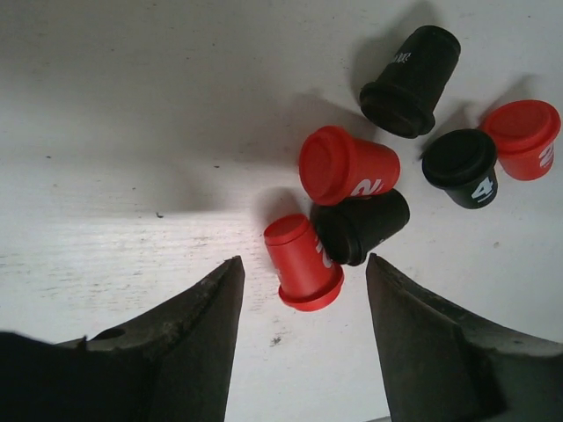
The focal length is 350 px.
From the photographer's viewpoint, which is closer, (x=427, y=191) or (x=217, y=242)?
(x=217, y=242)

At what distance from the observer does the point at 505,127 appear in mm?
184

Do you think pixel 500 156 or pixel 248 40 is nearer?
pixel 248 40

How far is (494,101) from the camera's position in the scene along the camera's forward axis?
19.6 centimetres

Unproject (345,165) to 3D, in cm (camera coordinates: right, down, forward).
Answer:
(2.7, -2.0, 14.8)

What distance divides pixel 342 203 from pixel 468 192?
7.0 cm

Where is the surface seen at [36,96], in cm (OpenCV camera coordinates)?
(-9.4, -4.5, 13.0)

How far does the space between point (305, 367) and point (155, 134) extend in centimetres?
18.3

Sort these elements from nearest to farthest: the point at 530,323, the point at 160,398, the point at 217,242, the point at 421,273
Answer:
1. the point at 160,398
2. the point at 217,242
3. the point at 421,273
4. the point at 530,323

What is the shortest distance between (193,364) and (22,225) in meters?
0.11

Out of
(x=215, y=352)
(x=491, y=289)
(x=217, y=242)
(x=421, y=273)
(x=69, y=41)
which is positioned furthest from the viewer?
(x=491, y=289)

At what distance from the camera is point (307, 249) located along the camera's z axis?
6.58 inches

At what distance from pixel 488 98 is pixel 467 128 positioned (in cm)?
3.2

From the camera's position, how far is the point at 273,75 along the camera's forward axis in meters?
0.15

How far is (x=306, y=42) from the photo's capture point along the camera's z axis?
6.00 inches

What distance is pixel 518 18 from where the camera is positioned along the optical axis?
0.588 ft

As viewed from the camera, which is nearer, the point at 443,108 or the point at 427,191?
the point at 443,108

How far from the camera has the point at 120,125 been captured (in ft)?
0.47

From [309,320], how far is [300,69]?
0.493 ft

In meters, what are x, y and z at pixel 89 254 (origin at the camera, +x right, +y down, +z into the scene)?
(-0.091, 0.020, 0.161)

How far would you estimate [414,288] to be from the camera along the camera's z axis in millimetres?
103

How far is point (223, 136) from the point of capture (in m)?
0.16

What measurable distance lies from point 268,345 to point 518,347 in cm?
17.7
